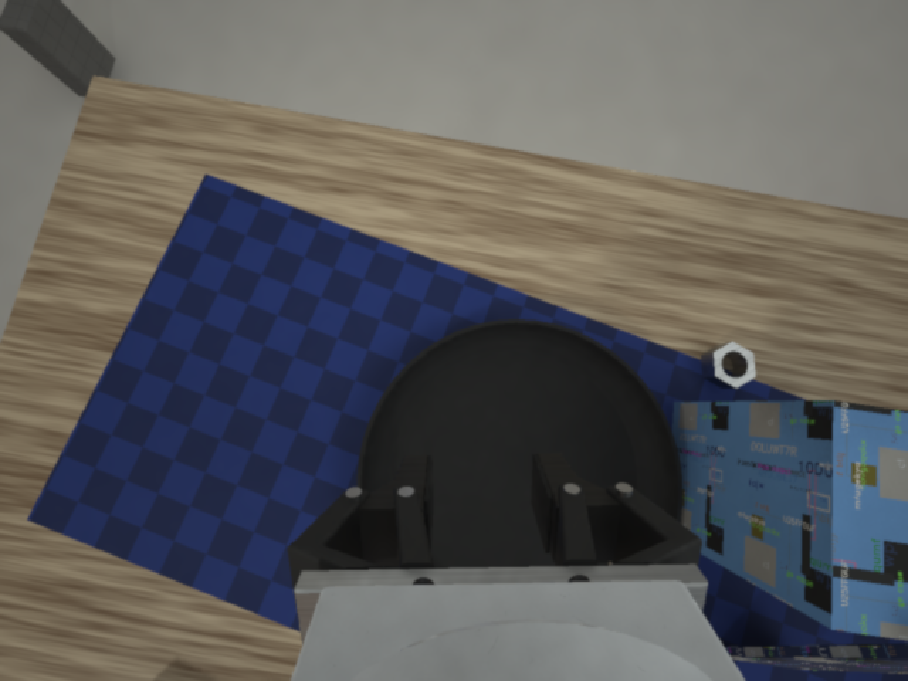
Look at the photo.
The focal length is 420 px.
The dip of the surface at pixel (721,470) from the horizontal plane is 90°.
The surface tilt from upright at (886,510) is 90°.
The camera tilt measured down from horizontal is 81°.
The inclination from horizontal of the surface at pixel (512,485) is 0°.
